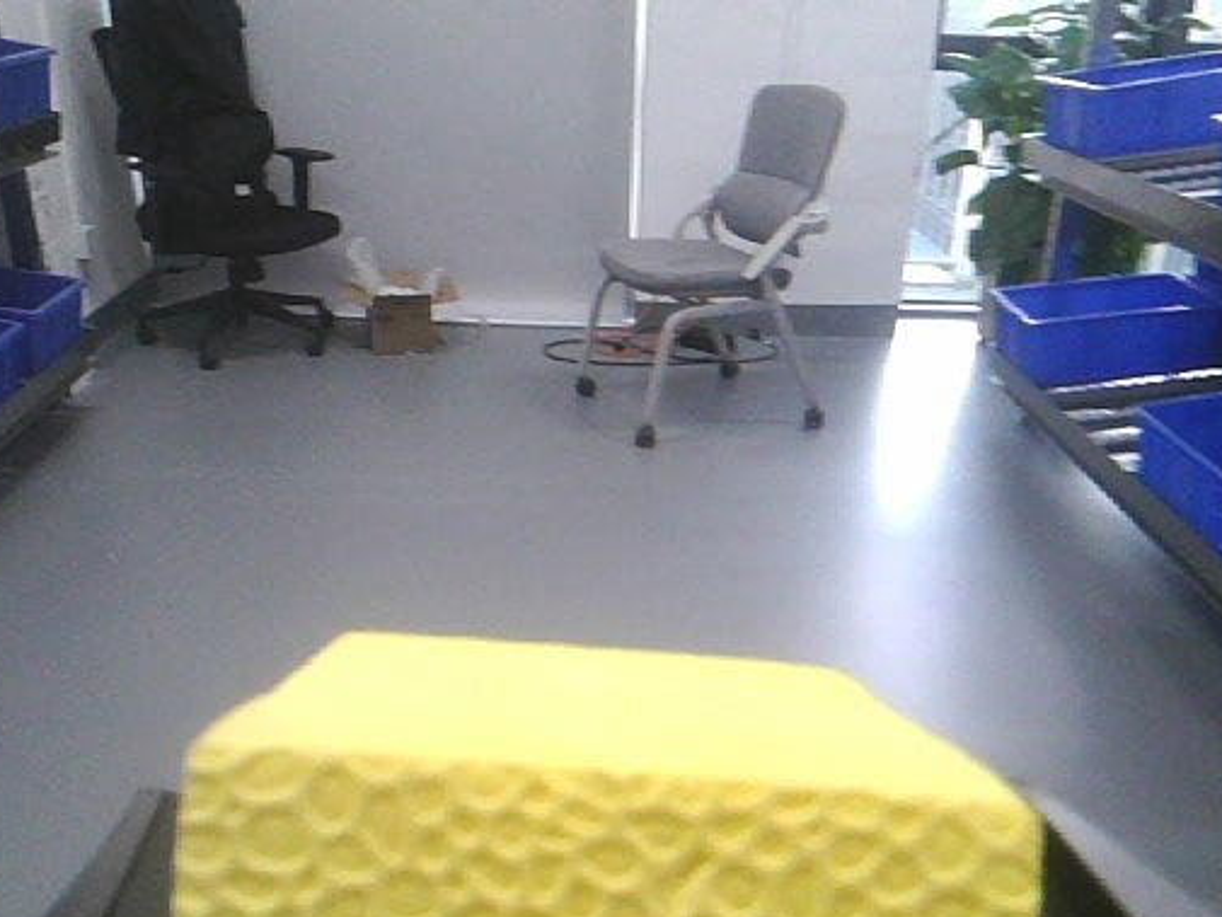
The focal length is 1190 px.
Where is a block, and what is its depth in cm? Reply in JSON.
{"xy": [521, 901], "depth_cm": 7.5}
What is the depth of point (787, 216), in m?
3.161
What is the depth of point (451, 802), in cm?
7.5
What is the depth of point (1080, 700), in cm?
208.9
